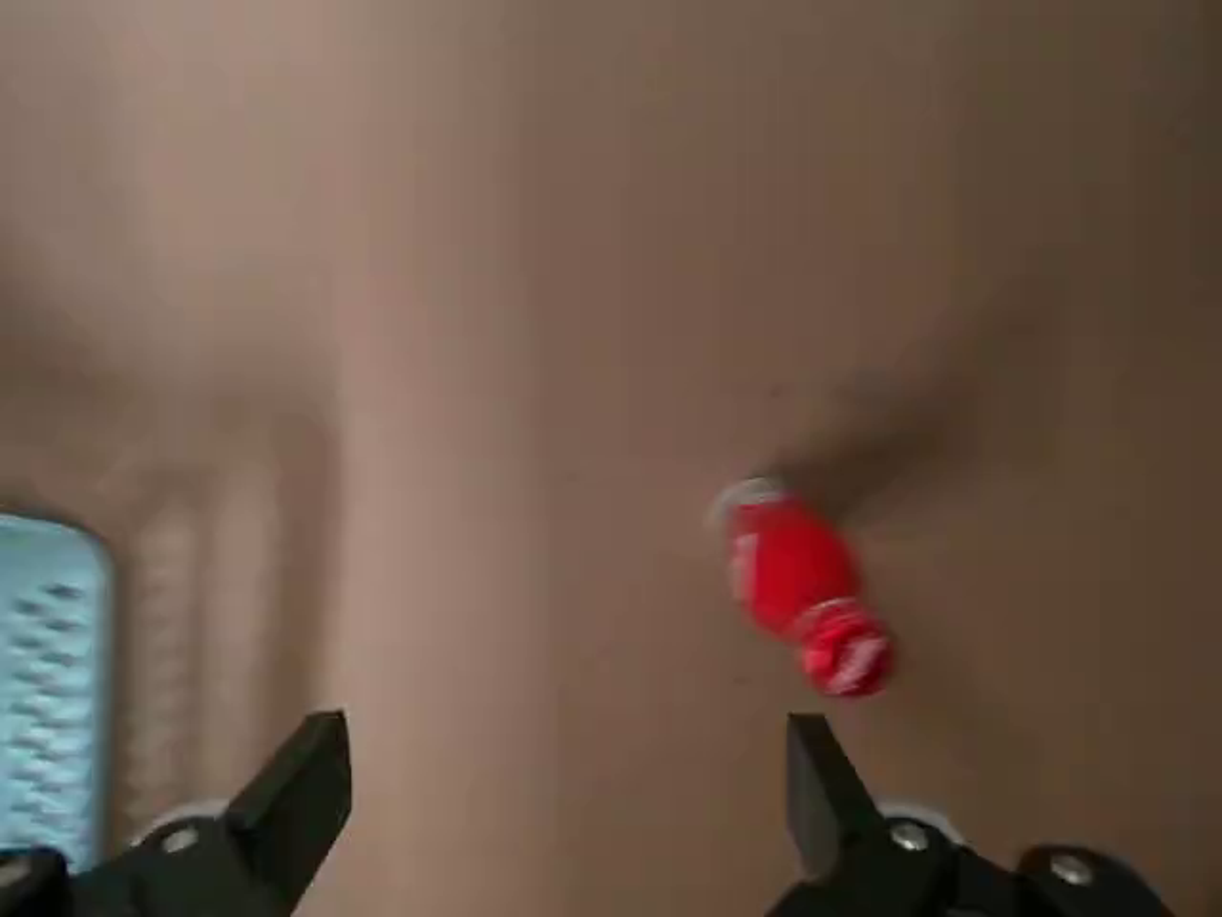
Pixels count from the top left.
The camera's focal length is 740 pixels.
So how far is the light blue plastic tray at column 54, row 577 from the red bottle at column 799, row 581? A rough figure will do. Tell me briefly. About 42 cm apart.
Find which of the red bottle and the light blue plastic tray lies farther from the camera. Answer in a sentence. The light blue plastic tray is the farther one.
